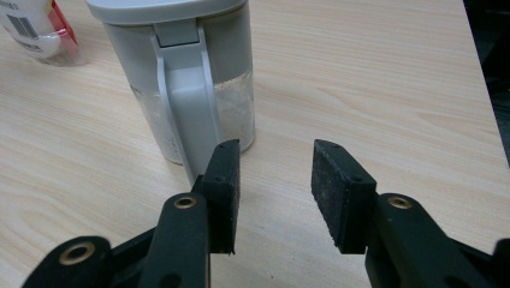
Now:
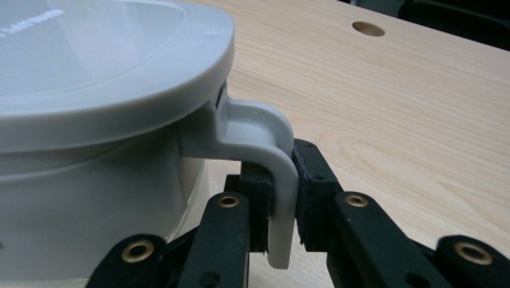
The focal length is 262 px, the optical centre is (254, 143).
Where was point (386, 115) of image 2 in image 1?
[286, 49]
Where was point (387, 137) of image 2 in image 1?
[283, 64]
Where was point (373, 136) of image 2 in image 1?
[270, 65]
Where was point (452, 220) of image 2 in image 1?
[322, 111]
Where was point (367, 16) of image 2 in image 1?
out of view
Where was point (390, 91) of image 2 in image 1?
[295, 31]
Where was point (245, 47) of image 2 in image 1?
hidden
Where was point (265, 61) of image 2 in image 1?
hidden
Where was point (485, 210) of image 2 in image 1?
[352, 101]
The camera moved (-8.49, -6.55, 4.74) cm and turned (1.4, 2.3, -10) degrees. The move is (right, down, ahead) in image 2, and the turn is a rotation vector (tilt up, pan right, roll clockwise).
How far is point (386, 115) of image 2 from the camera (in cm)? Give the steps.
Same point in image 1: (286, 49)
Lens distortion: small
With the camera's turn undone = (286, 49) rotated by (-1.4, -2.3, 10) degrees = (290, 63)
Parallax in x = 290 - 386 = -96 px
Pixels from centre = 290 - 254 = 36 px
Depth = (focal length * move right - pixels from centre * move ahead) / parallax = (262 * (-8.49) - 36 * 4.74) / (-96) = (-2224.38 - 170.64) / (-96) = -2395.02 / (-96) = 24.9 cm
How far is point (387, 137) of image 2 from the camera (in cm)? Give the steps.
Same point in image 1: (283, 64)
Lens distortion: small
With the camera's turn undone = (283, 64) rotated by (-1.4, -2.3, 10) degrees = (285, 76)
Parallax in x = 285 - 387 = -102 px
Pixels from centre = 285 - 254 = 31 px
Depth = (focal length * move right - pixels from centre * move ahead) / parallax = (262 * (-8.49) - 31 * 4.74) / (-102) = (-2224.38 - 146.94) / (-102) = -2371.32 / (-102) = 23.2 cm
